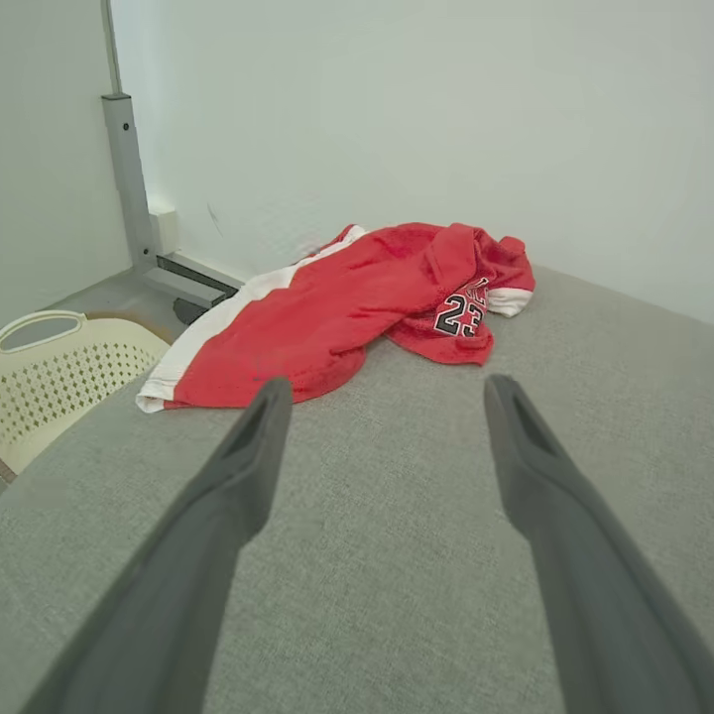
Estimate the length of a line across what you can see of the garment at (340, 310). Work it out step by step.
Real span ~ 28.7 cm
Edge pixels: (172, 345), (532, 271)
Apparent span = sqrt((532 - 172)**2 + (345 - 271)**2) = 368 px
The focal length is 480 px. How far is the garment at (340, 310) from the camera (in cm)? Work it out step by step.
Depth = focal length * real span / apparent span = 480 * 28.7 / 368 = 37.4 cm
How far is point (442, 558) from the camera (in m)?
0.228
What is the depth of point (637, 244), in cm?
59.9
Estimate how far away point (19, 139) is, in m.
0.669
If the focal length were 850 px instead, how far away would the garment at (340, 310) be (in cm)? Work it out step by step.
Depth = focal length * real span / apparent span = 850 * 28.7 / 368 = 66.3 cm
